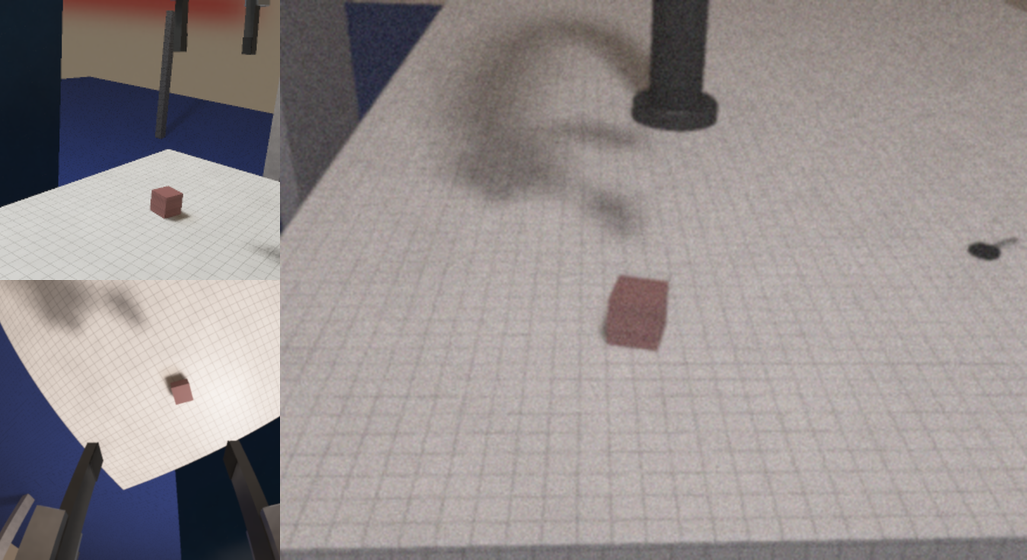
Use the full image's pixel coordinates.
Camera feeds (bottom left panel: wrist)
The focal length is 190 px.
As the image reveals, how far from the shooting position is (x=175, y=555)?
2127 mm

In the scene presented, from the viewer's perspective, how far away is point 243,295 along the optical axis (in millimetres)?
248

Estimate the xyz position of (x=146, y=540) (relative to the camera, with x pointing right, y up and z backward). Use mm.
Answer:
(47, -1395, -1943)

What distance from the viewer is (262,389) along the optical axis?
0.32 m

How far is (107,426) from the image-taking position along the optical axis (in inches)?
15.60

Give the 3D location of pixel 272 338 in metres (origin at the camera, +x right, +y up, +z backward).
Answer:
(0.242, 0.149, -0.273)

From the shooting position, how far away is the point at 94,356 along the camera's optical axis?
0.33m

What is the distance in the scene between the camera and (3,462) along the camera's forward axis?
162.5cm

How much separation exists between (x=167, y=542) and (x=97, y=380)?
220.8cm

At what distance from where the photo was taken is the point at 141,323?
29.6cm

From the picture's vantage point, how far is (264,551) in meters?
0.06
